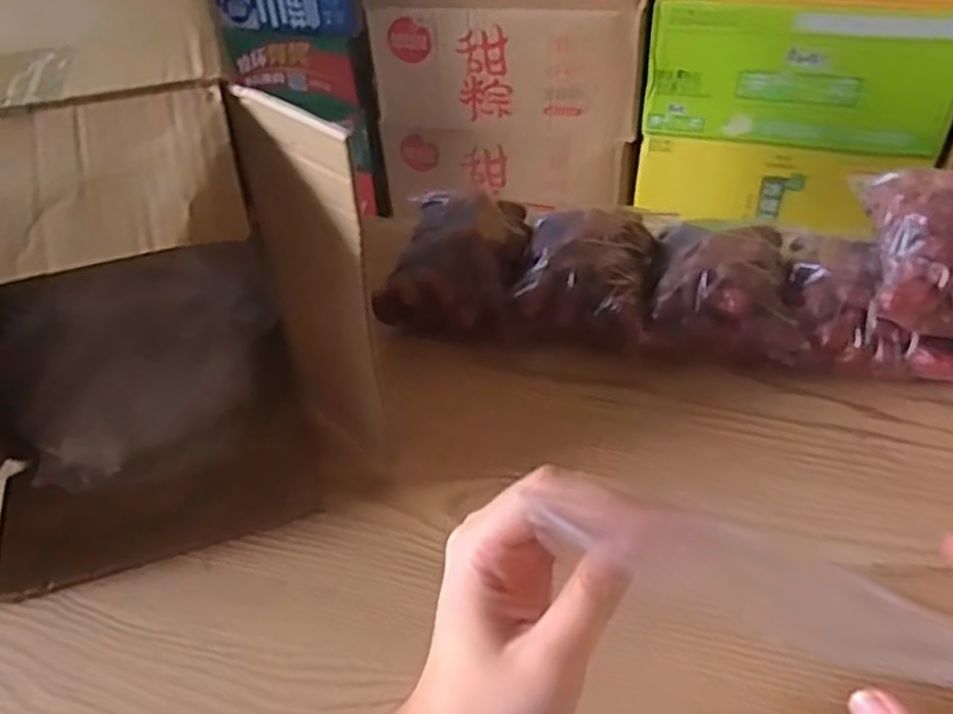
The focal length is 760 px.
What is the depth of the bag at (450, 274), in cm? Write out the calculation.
Endpoints: (485, 193), (420, 333)
Real span ≈ 12.7 cm
Span in pixels = √((485 − 420)² + (333 − 193)²) = 154 px
Depth = focal length × real span ÷ span in pixels = 760 × 12.7 ÷ 154 = 62.7 cm
